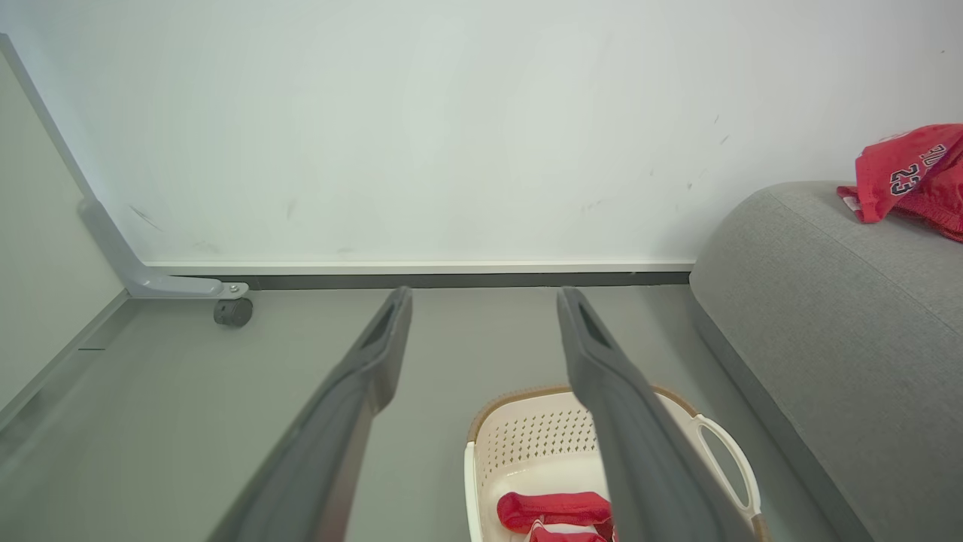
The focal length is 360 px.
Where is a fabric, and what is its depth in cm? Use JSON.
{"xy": [827, 294], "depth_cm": 45.9}
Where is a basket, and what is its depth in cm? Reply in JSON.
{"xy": [533, 456], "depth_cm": 52.9}
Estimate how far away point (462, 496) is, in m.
0.50
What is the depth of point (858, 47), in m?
0.58
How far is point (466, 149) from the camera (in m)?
0.63
